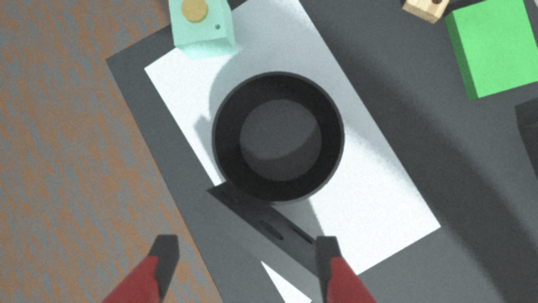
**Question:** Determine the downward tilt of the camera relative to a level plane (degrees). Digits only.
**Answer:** 85

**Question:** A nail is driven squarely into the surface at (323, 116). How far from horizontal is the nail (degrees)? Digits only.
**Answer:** 12

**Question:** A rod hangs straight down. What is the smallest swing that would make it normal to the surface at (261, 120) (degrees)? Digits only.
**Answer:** 0

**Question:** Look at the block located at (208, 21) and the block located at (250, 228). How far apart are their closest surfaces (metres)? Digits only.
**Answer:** 0.176

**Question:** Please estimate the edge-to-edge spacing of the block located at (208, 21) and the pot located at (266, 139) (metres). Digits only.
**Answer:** 0.063

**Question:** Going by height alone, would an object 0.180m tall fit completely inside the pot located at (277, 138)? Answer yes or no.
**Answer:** no

